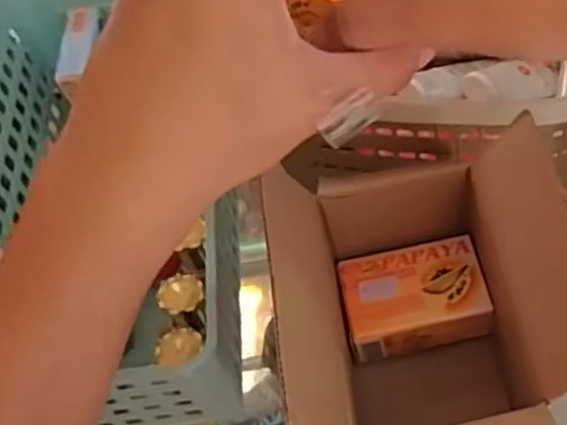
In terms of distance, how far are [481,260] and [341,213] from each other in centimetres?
7.7

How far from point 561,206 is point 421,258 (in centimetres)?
10.2

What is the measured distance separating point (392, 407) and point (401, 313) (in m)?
0.052

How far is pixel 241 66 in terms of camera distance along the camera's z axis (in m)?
0.219

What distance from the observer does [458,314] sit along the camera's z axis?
13.44 inches

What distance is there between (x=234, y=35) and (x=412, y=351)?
0.662ft

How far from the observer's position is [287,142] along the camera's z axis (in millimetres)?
231

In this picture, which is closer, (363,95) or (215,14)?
(215,14)

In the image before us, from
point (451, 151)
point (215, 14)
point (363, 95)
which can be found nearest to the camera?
point (215, 14)

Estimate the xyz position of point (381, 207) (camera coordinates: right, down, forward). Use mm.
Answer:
(50, -3, 355)

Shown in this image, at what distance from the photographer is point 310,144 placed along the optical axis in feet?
1.338

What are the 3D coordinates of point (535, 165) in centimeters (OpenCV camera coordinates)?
(10.8, -2.1, 29.1)

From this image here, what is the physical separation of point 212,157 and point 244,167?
1.1 centimetres

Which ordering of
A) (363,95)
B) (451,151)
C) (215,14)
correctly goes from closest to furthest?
(215,14) → (363,95) → (451,151)

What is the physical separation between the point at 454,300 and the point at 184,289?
0.137 m

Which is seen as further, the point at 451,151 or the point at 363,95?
the point at 451,151

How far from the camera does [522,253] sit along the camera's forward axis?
301 millimetres

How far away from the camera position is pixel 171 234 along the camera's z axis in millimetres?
225

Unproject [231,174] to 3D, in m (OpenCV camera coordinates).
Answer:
(-0.015, -0.011, 0.225)

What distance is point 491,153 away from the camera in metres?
0.322

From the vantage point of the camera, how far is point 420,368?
35.5 centimetres

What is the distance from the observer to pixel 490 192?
32.3cm

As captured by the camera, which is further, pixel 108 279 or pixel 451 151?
pixel 451 151
